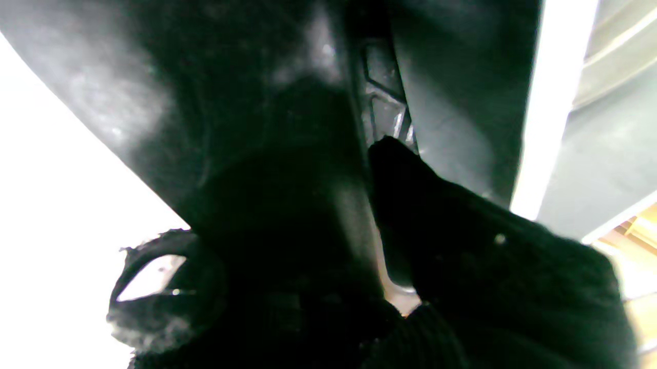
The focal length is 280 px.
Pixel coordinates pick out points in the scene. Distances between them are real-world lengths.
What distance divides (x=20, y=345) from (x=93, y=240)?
150 millimetres

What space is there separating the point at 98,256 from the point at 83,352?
17.1 centimetres

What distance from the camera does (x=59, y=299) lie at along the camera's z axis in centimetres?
19.0

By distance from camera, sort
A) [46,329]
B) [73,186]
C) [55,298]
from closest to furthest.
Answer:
1. [73,186]
2. [55,298]
3. [46,329]

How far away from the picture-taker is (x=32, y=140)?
4.24 inches

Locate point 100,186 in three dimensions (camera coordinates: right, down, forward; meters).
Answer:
(-0.108, -0.001, 0.136)

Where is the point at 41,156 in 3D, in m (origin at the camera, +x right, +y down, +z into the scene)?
(-0.115, -0.013, 0.114)

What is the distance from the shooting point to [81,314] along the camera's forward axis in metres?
0.215

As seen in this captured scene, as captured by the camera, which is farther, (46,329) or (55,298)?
(46,329)

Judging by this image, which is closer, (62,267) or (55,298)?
(62,267)

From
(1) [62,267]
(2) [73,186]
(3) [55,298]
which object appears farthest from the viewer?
(3) [55,298]

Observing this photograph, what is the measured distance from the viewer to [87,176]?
12.9cm

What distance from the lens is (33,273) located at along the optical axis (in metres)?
0.161

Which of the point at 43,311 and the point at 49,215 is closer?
the point at 49,215

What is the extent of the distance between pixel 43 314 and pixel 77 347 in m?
0.086

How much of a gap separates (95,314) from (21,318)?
0.043 m

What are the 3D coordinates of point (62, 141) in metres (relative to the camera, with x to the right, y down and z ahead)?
(-0.105, -0.019, 0.113)

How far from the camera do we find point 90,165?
0.126 metres

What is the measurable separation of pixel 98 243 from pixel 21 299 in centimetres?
7.2

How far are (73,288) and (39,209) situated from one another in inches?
3.38

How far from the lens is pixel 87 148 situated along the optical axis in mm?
119

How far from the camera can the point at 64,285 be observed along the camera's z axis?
0.593ft

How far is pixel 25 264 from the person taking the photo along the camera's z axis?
0.154 meters
